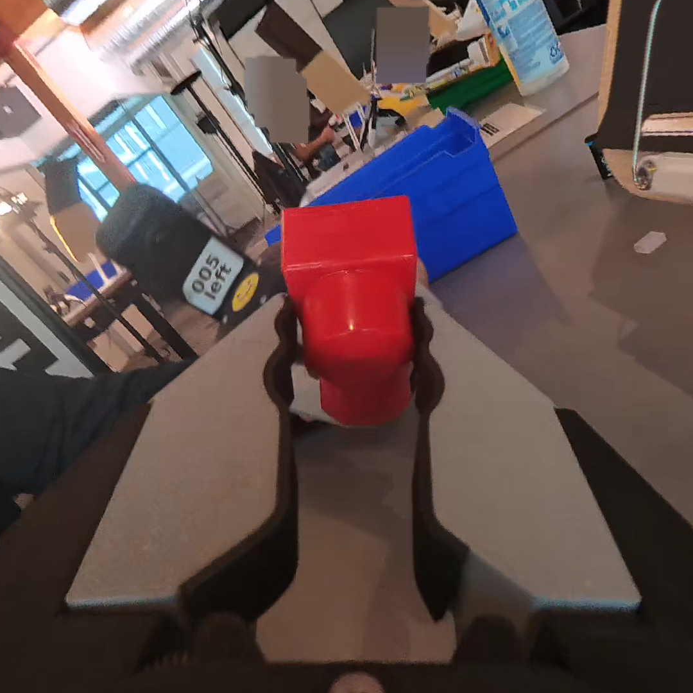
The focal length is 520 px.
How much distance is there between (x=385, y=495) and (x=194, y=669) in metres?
0.26

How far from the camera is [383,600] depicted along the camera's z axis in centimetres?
24.1

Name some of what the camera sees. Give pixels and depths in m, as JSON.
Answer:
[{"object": "blue bin", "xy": [445, 200], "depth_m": 0.454}]

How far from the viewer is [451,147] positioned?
618 millimetres

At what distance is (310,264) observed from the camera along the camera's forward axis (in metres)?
0.12

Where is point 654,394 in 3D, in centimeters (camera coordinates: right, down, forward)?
(14.5, 2.3, 24.0)

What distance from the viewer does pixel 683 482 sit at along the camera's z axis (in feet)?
0.65

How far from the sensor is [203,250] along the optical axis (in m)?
0.30

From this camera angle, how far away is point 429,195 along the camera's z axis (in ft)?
1.48

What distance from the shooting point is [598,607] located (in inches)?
2.43

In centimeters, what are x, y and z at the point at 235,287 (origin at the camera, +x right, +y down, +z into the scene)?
(-6.8, -3.6, 32.1)

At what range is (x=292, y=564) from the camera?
0.08 metres
